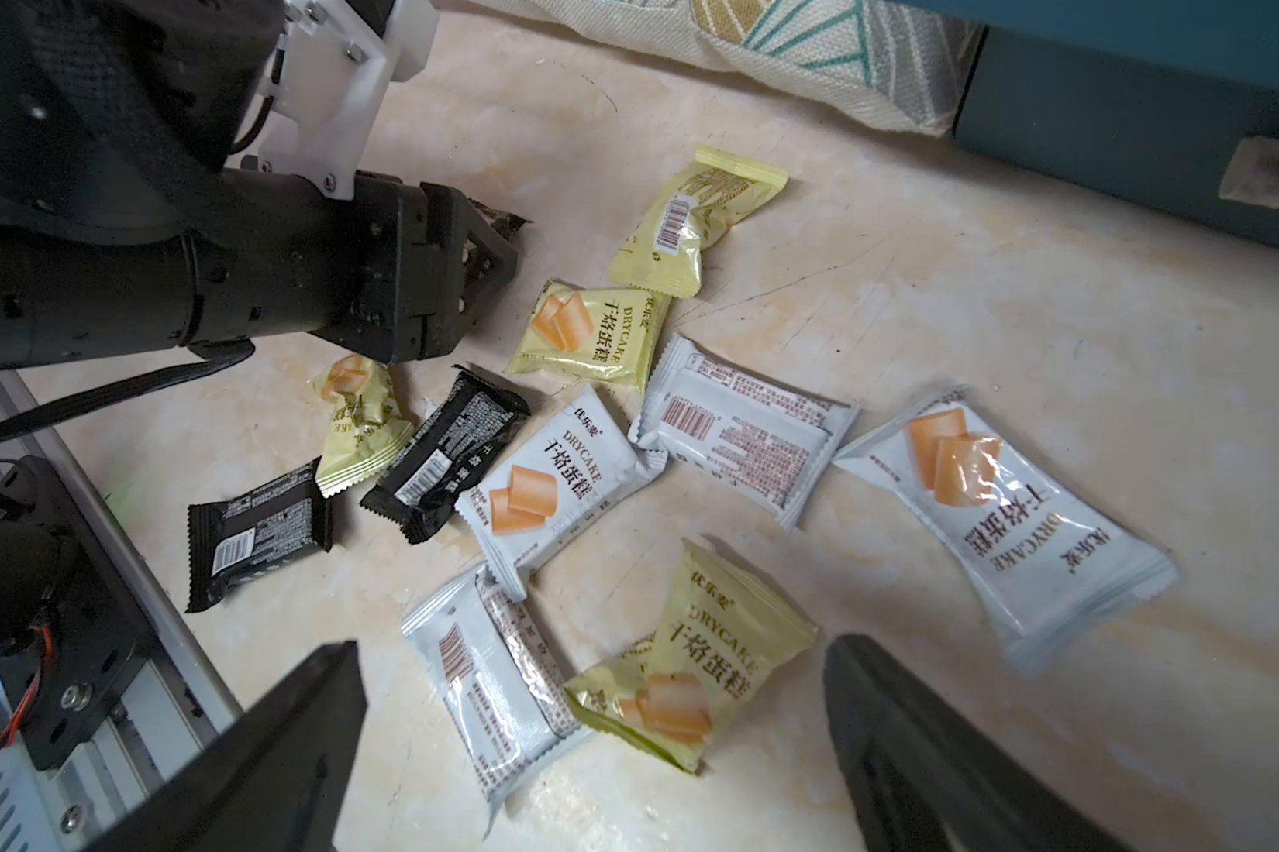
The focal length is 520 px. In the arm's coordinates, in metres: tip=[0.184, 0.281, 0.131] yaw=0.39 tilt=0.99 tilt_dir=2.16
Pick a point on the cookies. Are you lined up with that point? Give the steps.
Cookies: at (546, 483)
Where the gripper would land, going straight down: (670, 685)
Error right in the image ≈ -0.051 m
Error up in the image ≈ 0.073 m
Image right, in the arm's axes = (cos(yaw), sin(yaw)) = (cos(0.39), sin(0.39)) = (0.925, 0.380)
Image up, in the arm's axes = (-sin(yaw), cos(yaw)) = (-0.380, 0.925)
Move = error right × image right + error up × image up = -0.051 × (0.925, 0.380) + 0.073 × (-0.380, 0.925) = (-0.075, 0.048) m
Target = tip + move = (0.184, 0.281) + (-0.075, 0.048) = (0.109, 0.329) m
Distance to move = √((-0.075)² + 0.048²) = 0.089 m
Lined up (within 0.02 m)? 0.089 ≥ 0.02, so no
